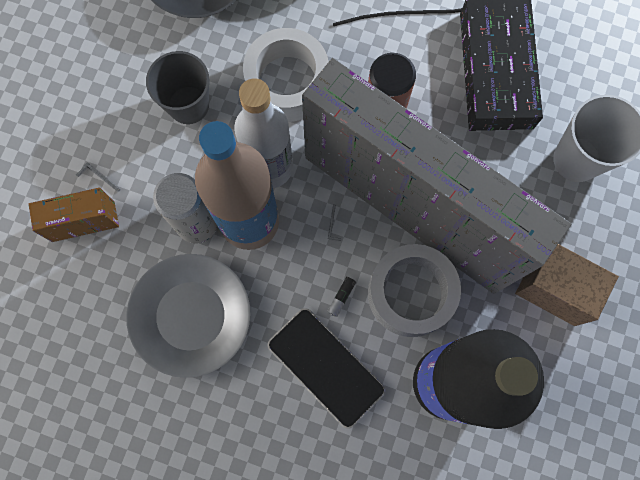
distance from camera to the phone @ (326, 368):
86.5 cm
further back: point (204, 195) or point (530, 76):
Point (530, 76)
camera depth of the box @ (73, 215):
84.6 cm
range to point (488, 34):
92.3 cm
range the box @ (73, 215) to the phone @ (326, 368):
35.2 cm
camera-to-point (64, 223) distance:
84.5 cm
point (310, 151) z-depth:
88.7 cm
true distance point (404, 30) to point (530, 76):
18.0 cm
